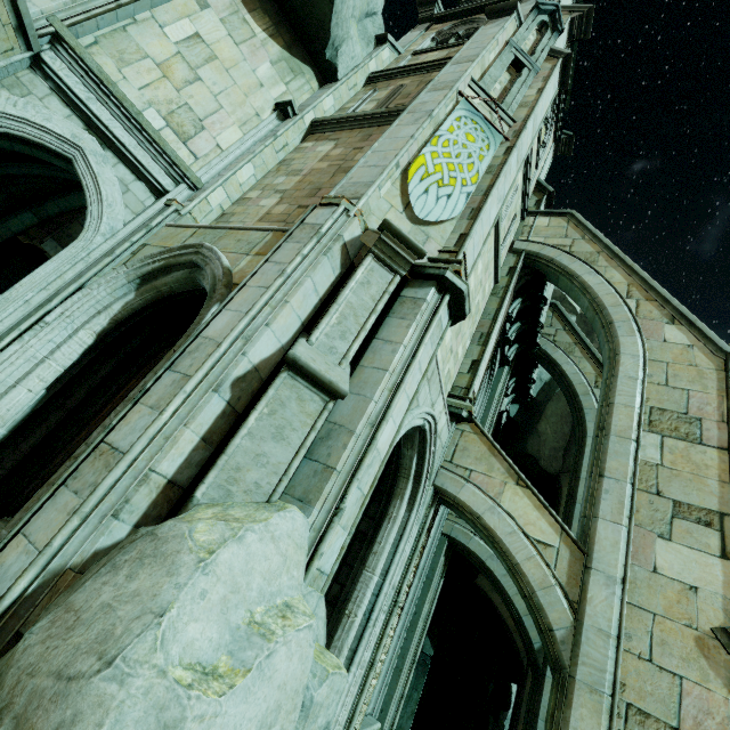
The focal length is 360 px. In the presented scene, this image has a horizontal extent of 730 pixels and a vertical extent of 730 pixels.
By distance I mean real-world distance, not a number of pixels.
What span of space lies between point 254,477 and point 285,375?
1.09 m

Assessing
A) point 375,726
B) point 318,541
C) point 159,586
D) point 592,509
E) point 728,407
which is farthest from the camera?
point 375,726

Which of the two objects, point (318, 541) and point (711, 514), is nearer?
point (318, 541)

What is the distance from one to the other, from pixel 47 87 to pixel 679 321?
1431 cm

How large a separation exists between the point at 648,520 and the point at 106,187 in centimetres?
1204

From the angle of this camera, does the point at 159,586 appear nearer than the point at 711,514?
Yes

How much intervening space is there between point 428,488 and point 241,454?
5.19m

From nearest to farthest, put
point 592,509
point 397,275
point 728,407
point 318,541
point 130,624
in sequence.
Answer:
point 130,624, point 318,541, point 397,275, point 592,509, point 728,407

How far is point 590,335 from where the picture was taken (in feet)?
69.1

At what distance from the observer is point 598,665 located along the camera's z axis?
5625 millimetres

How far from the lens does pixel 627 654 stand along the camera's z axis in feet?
18.6

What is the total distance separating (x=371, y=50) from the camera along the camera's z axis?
12.3m

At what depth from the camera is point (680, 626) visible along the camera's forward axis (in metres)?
5.71

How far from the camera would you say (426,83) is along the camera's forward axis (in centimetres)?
1024

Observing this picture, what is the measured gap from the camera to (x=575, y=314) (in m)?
21.1

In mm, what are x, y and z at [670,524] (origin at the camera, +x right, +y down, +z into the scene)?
(5479, 2857, 6555)

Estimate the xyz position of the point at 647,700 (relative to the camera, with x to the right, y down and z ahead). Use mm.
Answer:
(4121, 4904, 5328)

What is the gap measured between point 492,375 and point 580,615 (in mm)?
8680

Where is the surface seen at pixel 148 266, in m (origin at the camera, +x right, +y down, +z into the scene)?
(-3.75, -1.71, 6.34)

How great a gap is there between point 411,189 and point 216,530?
6.03m

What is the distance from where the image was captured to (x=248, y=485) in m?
3.54

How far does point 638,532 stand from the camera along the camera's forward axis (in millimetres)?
6605

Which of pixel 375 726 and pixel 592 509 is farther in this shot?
pixel 375 726
